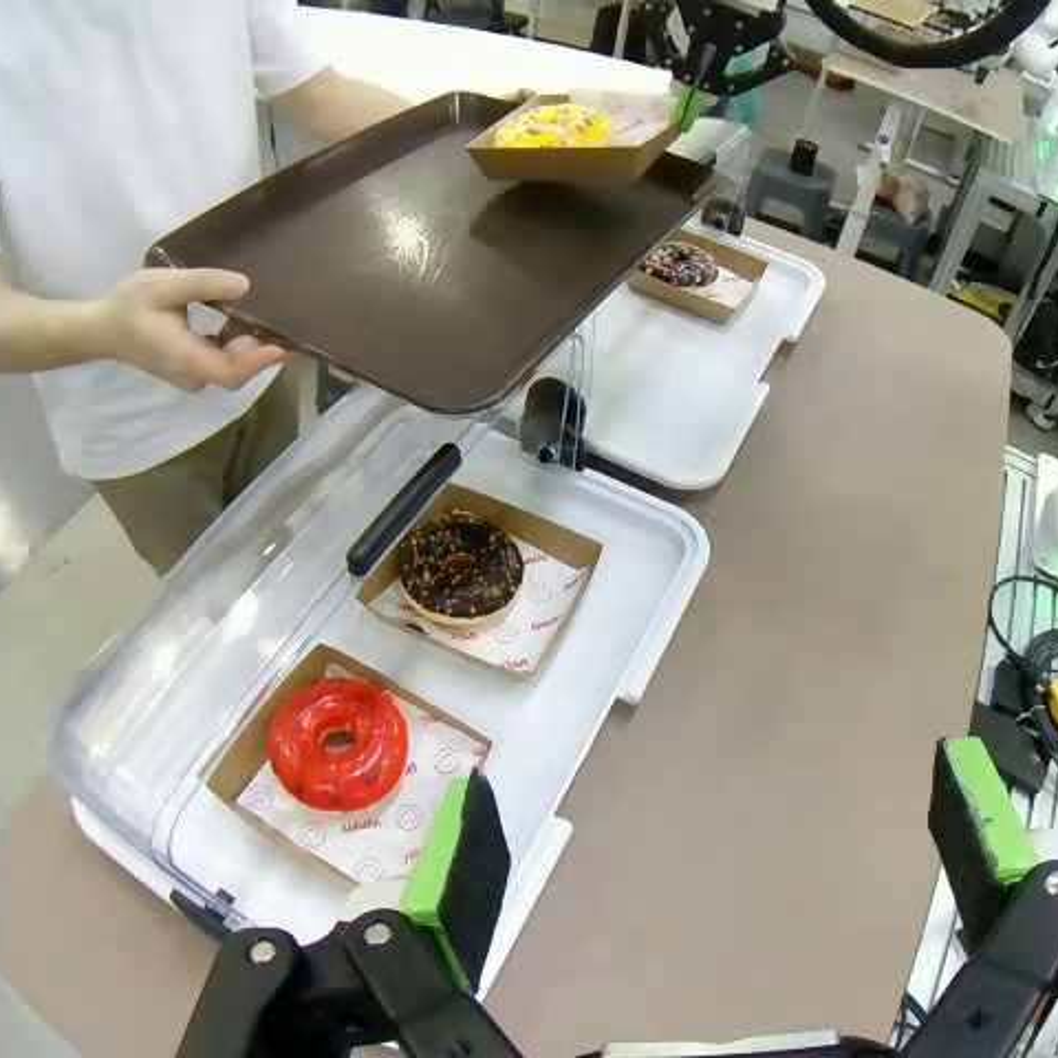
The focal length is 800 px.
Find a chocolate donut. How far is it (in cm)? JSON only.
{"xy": [461, 567], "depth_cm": 57.1}
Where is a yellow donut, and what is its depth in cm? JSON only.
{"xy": [554, 122], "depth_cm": 56.0}
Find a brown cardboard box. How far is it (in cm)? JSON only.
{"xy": [598, 166], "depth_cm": 53.5}
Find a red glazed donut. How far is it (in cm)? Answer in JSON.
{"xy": [340, 739], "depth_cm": 48.5}
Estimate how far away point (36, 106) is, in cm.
41.6
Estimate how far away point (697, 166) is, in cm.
62.0
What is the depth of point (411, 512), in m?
0.391
